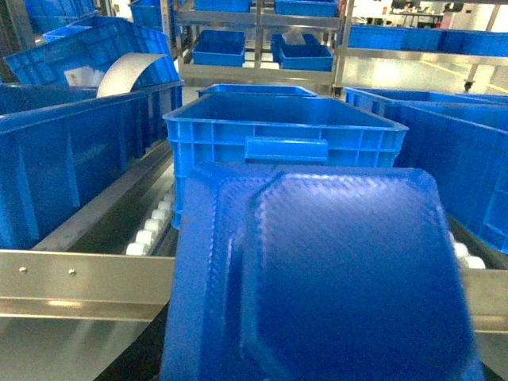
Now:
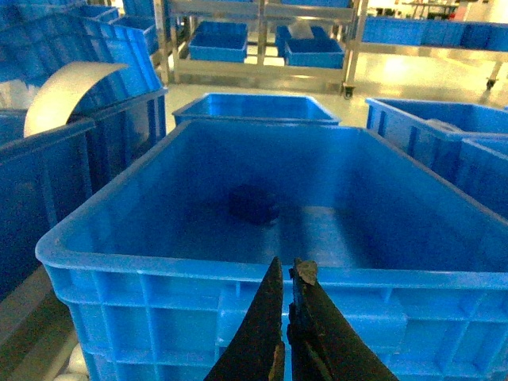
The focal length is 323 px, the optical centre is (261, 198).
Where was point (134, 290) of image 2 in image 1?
[207, 136]
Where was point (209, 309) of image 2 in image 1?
[240, 144]
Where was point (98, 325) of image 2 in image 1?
[187, 157]
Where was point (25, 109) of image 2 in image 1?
[94, 86]
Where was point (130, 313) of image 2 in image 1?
[204, 149]
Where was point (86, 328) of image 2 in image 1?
[181, 161]
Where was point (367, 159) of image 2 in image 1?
[334, 118]
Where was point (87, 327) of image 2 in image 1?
[181, 160]
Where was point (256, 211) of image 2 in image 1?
hidden
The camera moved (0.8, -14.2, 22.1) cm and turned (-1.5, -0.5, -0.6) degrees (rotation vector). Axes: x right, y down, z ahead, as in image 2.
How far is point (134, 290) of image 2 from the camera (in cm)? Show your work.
In image 1: (207, 136)
Lens distortion: small
With the camera's turn undone = (207, 136) rotated by (1.5, 0.5, 0.6) degrees = (210, 127)
Shift in y = 127 − 290 = -163 px
Pixels from centre = 127 − 198 = -71 px
Depth = (focal length × move down − pixels from centre × move ahead) / shift = (323 × (-14.2) − (-71) × 22.1) / (-163) = (-4586.6 − (-1569.1)) / (-163) = -3017.5 / (-163) = 18.5 cm
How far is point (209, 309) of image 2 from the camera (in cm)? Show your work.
In image 1: (240, 144)
Lens distortion: small
With the camera's turn undone = (240, 144) rotated by (1.5, 0.5, 0.6) degrees = (243, 135)
Shift in y = 135 − 309 = -174 px
Pixels from centre = 135 − 198 = -63 px
Depth = (focal length × move down − pixels from centre × move ahead) / shift = (323 × (-14.2) − (-63) × 22.1) / (-174) = (-4586.6 − (-1392.3)) / (-174) = -3194.3 / (-174) = 18.4 cm
